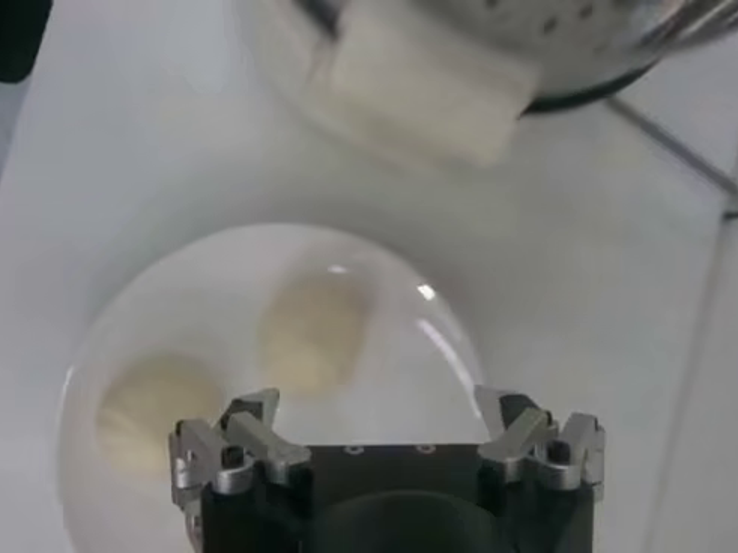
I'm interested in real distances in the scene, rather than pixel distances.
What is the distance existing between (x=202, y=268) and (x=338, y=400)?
144 millimetres

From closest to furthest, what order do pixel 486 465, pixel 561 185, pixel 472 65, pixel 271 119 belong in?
1. pixel 486 465
2. pixel 472 65
3. pixel 271 119
4. pixel 561 185

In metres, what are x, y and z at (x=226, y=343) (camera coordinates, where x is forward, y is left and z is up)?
(0.363, 0.105, -0.049)

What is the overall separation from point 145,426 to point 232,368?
0.235ft

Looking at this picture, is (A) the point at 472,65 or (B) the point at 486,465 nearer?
(B) the point at 486,465

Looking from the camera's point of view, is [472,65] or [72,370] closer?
[472,65]

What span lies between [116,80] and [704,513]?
2.025 feet

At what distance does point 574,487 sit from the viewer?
14.5 cm

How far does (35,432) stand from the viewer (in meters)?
0.34

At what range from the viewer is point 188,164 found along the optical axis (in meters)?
0.36

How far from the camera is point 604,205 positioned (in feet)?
1.44

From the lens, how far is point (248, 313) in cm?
36.4

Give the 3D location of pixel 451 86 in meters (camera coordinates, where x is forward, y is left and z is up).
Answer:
(0.199, -0.033, 0.076)

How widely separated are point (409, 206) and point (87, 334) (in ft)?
0.84

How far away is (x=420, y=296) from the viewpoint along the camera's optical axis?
0.38m

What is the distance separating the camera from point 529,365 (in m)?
0.42

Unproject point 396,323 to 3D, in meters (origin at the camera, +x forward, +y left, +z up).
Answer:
(0.387, -0.021, -0.037)

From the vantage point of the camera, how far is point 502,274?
418 millimetres

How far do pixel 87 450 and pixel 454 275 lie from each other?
298 millimetres

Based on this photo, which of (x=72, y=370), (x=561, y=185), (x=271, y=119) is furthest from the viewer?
(x=561, y=185)

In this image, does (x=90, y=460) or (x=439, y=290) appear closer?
(x=90, y=460)

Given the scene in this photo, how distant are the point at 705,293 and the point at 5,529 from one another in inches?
23.50

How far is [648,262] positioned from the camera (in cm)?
44.8
